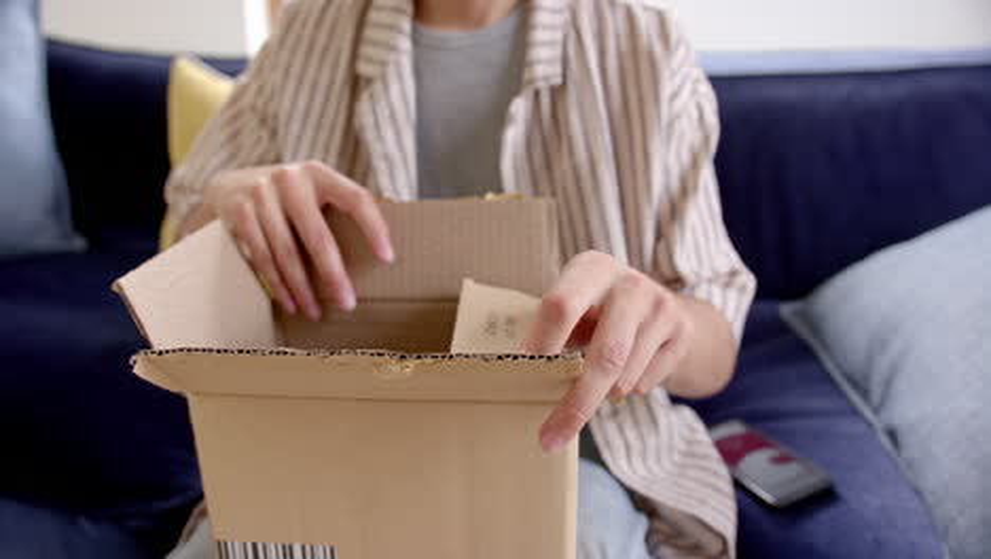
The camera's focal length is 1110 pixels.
What's the spatial distance between the yellow pillow at pixel (189, 115) and the spot at pixel (646, 104)?
[A] 2141mm [B] 1081mm [C] 1521mm [D] 768mm
D
Does the yellow pillow at pixel (189, 115) lie beyond 2000mm of the camera?
[A] Yes [B] No
B
Quick one: depth of the red and white smartphone at pixel (767, 466)?
[A] 1120mm [B] 339mm [C] 617mm
A
Measure the straight-line distance from the spot at pixel (79, 475) to the red and white smartphone at pixel (767, 466).
[A] 396mm [B] 101mm [C] 200mm [D] 784mm
D
Which one is less deep in the scene, the spot at pixel (79, 475) or the spot at pixel (646, 104)?
[A] the spot at pixel (79, 475) [B] the spot at pixel (646, 104)
B
How far from the camera would you say the spot at pixel (852, 449) is?
[A] 1900mm [B] 704mm [C] 1157mm
C
please estimate depth for the spot at pixel (600, 166)
[A] 350mm [B] 1089mm [C] 746mm [D] 511mm
B
What is the Euclidean distance between the spot at pixel (600, 166) and the spot at pixel (852, 449)?
[A] 400mm [B] 266mm
A
